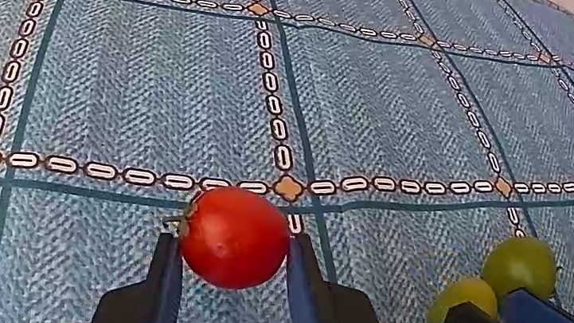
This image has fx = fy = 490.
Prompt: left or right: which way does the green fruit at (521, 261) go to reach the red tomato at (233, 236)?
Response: left

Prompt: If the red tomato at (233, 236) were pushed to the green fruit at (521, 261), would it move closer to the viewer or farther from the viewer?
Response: farther

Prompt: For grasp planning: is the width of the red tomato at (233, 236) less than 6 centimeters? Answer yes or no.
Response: Yes.

